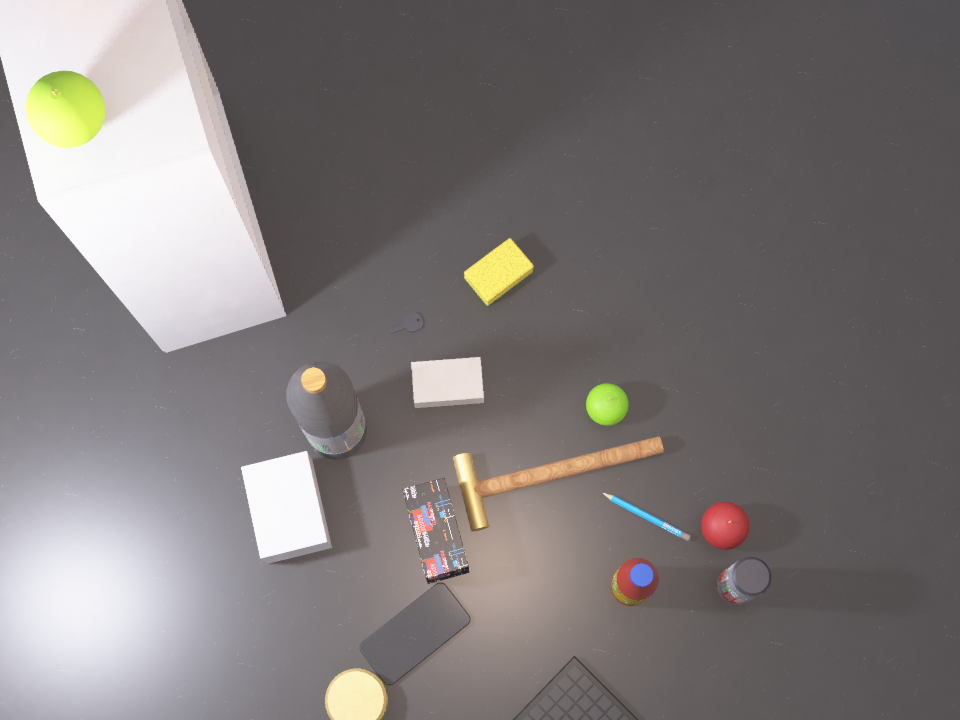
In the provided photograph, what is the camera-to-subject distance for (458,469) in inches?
80.37

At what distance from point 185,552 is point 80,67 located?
0.77 m

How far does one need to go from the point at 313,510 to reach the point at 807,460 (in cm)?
71.9

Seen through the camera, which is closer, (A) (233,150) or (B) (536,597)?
(B) (536,597)

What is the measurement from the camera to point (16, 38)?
155.9 cm

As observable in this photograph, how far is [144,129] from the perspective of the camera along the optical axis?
1532 mm

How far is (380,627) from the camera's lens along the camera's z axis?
6.561ft

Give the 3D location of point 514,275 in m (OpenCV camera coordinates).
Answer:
(0.051, -0.126, 2.104)

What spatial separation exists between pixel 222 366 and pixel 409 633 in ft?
1.58

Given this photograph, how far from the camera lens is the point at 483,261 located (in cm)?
211.0

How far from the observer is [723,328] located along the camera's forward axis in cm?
211.8

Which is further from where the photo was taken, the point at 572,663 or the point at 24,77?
the point at 572,663

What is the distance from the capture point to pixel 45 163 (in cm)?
152.2

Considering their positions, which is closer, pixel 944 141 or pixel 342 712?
pixel 342 712

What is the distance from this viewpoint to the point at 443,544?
6.423ft

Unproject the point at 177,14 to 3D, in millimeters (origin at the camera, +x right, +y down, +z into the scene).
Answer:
(-383, -437, 1792)

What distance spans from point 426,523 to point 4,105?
94.6cm
